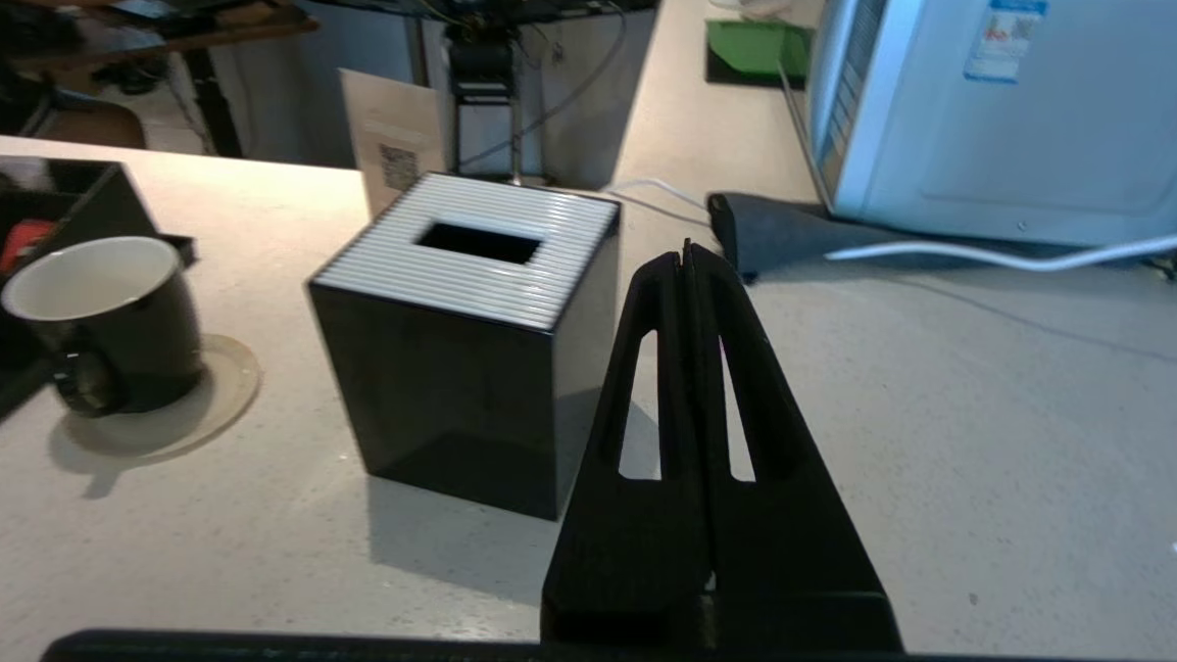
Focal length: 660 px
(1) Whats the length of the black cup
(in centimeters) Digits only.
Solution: 11.7
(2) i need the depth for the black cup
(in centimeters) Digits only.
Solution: 38.5
